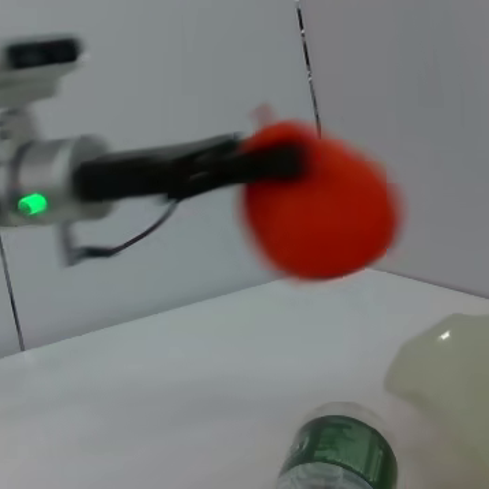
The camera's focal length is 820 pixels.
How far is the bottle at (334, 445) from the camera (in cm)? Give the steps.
Actual size ≈ 5.0 cm
Opposite edges: (292, 445), (389, 445)
Size in pixels = 389 - 292 = 97 px
Depth = focal length * actual size / size in pixels = 820 * 5.0 / 97 = 42.3 cm
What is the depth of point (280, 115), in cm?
97.2
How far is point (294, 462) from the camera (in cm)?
43.5
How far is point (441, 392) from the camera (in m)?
0.534
